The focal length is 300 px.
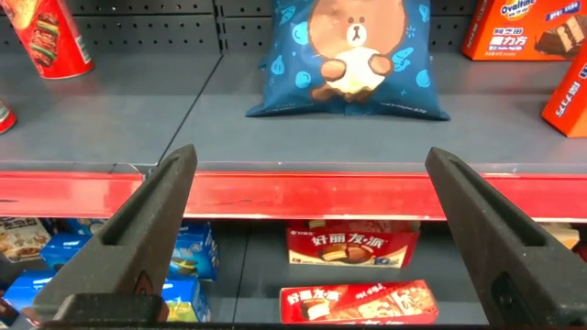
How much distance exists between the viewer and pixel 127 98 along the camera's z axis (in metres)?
0.37

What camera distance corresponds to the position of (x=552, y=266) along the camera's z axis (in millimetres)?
70

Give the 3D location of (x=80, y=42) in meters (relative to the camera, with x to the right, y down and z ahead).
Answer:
(-0.291, -0.168, 0.412)

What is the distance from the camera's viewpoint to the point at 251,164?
0.853ft

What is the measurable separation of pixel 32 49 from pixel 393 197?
1.524 feet

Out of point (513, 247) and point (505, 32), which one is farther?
point (505, 32)

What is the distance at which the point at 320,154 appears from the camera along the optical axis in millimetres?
269

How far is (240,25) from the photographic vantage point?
1.566 ft

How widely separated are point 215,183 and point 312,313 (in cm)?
32.7

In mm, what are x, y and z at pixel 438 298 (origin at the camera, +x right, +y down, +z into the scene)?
(305, 276, 615)

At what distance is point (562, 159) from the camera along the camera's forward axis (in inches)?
10.30

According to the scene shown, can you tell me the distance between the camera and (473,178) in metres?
0.10

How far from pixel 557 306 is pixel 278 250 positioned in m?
0.66

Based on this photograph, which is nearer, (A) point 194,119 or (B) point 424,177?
(B) point 424,177

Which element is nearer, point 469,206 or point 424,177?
point 469,206

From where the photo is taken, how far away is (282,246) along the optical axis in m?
0.71

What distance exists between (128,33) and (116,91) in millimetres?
154

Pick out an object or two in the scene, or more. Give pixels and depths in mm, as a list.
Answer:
- blue bag (348, 55): 296 mm
